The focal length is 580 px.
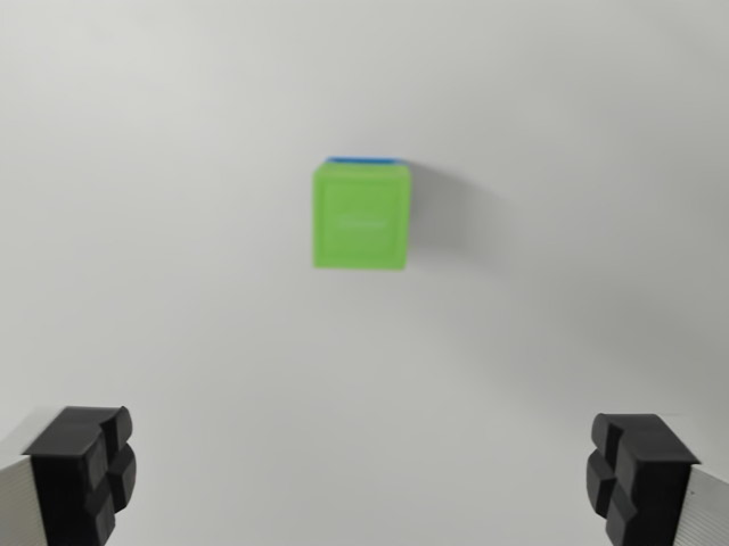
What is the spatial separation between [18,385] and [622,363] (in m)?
0.48

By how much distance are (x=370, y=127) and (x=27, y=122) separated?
24.2 cm

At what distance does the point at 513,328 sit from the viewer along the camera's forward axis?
17.80 inches

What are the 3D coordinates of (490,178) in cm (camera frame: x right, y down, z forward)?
(8.5, -7.1, 42.0)

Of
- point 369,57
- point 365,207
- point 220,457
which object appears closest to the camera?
point 365,207

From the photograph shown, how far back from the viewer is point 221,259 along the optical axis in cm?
43.7

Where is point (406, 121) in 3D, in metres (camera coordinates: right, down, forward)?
(0.023, -0.109, 0.410)

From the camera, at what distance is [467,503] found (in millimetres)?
496

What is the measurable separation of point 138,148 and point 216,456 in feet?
0.83

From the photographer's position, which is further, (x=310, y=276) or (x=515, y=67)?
(x=310, y=276)

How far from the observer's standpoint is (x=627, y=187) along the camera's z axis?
42.3cm

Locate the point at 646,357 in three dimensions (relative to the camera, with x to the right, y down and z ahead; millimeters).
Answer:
(216, 66, 459)

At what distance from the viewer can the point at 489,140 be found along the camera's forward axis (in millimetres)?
413

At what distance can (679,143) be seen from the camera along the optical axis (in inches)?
16.31

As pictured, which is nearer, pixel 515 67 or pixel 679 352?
pixel 515 67

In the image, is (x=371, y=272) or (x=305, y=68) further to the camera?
(x=371, y=272)

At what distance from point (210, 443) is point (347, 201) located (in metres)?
0.27

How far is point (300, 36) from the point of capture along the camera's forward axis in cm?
39.4

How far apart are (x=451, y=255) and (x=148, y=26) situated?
0.26 meters

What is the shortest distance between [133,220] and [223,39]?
0.15 m

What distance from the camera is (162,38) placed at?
395 mm

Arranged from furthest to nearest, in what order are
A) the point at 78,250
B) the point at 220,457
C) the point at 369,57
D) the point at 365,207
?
the point at 220,457 > the point at 78,250 > the point at 369,57 > the point at 365,207

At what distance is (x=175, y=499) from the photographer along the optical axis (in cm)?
49.4
